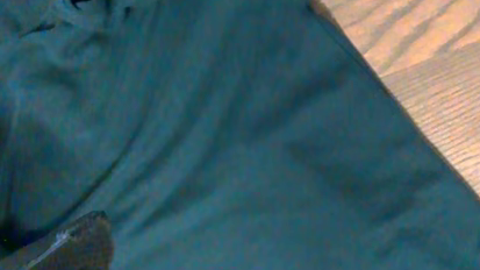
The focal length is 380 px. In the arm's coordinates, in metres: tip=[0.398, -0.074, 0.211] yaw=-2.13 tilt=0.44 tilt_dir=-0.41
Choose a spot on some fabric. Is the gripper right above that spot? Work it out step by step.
Fabric: pixel (151, 93)
Spot straight below the gripper: (313, 145)
Error right in the image ~ -0.140 m
Error up in the image ~ 0.043 m
Image right, in the arm's axes = (cos(yaw), sin(yaw)) = (cos(-2.13), sin(-2.13)) = (-0.531, -0.848)
Image up, in the arm's axes = (-sin(yaw), cos(yaw)) = (0.848, -0.531)
Move = error right * image right + error up * image up = -0.140 * (-0.531, -0.848) + 0.043 * (0.848, -0.531) = (0.111, 0.096) m
Target = tip + move = (0.398, -0.074) + (0.111, 0.096) = (0.509, 0.022) m
Distance to move = sqrt(0.111**2 + 0.096**2) = 0.147 m
Lined up (within 0.02 m)? 0.147 >= 0.02, so no
